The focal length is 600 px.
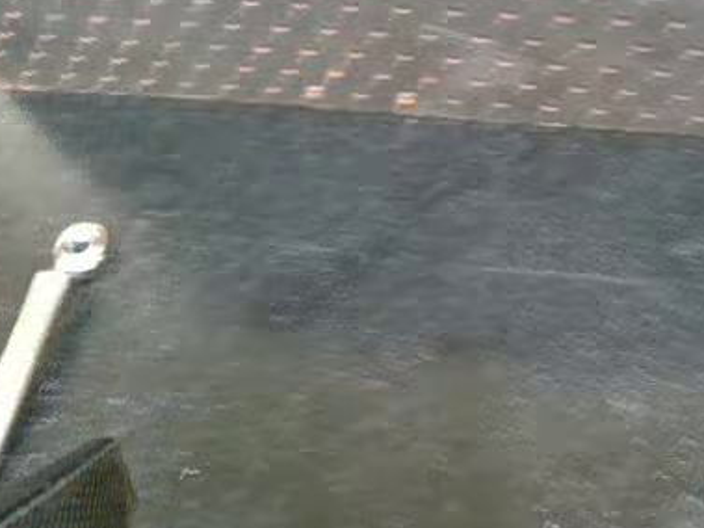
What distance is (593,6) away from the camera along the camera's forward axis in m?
0.267

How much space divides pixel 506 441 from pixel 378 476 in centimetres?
5.3

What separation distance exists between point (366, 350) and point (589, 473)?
0.105 metres

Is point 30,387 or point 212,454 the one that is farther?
point 30,387

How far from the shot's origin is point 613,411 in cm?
23.8

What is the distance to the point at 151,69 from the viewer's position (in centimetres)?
36.0

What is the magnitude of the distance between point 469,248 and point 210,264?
128mm

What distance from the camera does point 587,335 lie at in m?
0.258

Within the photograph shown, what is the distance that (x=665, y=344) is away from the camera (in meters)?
0.250

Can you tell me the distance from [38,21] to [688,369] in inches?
15.00

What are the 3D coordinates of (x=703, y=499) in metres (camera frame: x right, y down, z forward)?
(0.133, 0.089, 0.217)

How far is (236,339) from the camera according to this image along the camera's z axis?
11.08 inches

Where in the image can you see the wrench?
(10, 380)

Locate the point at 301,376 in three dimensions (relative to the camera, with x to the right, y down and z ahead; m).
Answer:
(-0.021, 0.049, 0.268)

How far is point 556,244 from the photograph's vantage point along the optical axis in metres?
0.286

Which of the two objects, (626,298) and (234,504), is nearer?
(234,504)

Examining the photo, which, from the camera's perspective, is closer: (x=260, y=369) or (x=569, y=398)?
(x=569, y=398)

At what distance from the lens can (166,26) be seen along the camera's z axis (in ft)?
1.094
